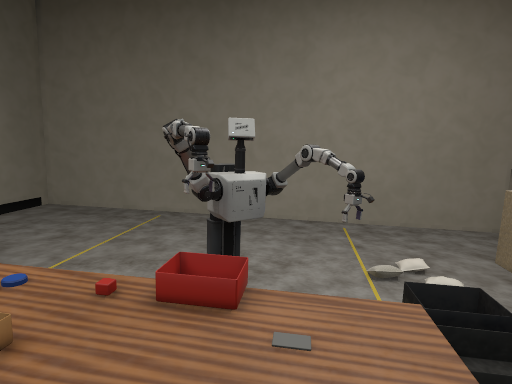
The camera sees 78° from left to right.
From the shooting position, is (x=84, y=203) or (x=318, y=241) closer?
(x=318, y=241)

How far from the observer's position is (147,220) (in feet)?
18.64

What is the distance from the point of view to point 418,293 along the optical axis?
2.76 meters

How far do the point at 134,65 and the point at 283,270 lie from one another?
197.38 inches

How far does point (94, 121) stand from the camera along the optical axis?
644.4 centimetres

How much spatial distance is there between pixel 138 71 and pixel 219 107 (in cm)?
177.0

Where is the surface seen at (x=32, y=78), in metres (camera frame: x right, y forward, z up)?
(-4.481, 6.310, 2.276)

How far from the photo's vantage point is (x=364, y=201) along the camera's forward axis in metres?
5.86

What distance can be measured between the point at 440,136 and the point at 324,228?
2592 millimetres

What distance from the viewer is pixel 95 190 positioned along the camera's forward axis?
6.66 metres

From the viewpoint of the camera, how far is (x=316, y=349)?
37.49 inches

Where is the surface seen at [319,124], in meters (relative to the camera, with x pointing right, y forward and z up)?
(1.168, 5.787, 1.241)

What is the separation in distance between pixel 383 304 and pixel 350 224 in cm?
479.0

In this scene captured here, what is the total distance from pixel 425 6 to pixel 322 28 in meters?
1.70

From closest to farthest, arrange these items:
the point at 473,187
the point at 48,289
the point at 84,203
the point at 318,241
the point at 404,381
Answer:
the point at 404,381 → the point at 48,289 → the point at 318,241 → the point at 473,187 → the point at 84,203

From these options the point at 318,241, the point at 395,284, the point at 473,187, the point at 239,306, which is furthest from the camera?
the point at 473,187

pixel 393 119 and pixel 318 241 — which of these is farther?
pixel 393 119

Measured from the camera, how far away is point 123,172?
21.347ft

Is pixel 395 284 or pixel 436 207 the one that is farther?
pixel 436 207

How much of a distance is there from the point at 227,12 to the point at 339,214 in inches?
168.02

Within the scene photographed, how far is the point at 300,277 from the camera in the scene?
3417 millimetres

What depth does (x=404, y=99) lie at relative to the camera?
5512mm

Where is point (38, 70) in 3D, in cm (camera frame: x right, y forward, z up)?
(-445.1, 644.0, 248.7)
